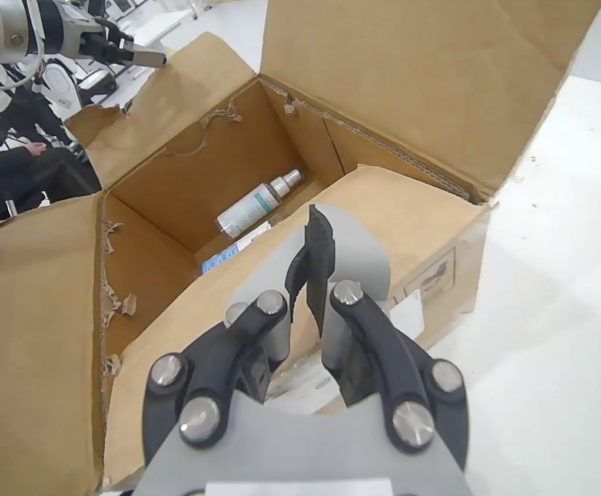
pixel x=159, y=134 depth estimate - 33cm
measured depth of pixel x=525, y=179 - 28cm
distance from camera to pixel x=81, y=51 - 29cm
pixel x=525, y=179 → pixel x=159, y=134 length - 42cm
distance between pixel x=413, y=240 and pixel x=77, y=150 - 250cm
